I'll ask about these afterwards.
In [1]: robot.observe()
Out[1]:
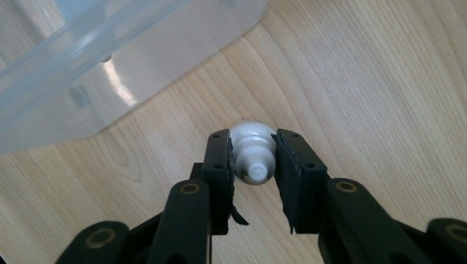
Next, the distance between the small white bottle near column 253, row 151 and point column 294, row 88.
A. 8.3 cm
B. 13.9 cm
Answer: A
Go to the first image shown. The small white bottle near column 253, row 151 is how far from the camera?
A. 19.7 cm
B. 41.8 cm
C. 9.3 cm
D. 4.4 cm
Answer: C
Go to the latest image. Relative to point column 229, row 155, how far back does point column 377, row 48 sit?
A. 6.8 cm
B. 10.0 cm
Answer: A
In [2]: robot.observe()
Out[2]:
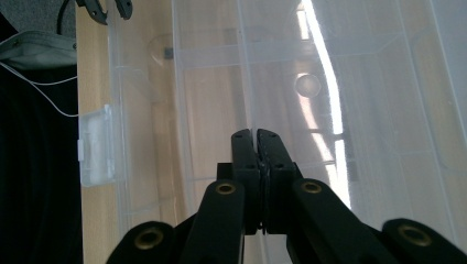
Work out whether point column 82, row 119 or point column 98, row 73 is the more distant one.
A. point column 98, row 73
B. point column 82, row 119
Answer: A
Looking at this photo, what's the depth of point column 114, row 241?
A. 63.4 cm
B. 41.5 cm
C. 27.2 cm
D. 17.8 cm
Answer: C
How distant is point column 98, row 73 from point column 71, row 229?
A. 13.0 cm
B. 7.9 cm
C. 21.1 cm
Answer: C
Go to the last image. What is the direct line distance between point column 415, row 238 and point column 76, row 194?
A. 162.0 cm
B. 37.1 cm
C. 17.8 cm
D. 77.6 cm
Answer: B
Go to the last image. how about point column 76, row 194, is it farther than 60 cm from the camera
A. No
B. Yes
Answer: A
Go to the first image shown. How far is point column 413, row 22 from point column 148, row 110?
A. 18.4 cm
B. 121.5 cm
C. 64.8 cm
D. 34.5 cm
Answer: A
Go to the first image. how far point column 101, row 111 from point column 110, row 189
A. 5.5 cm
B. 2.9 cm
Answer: A
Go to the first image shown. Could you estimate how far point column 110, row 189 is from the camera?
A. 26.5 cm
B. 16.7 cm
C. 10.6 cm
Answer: B
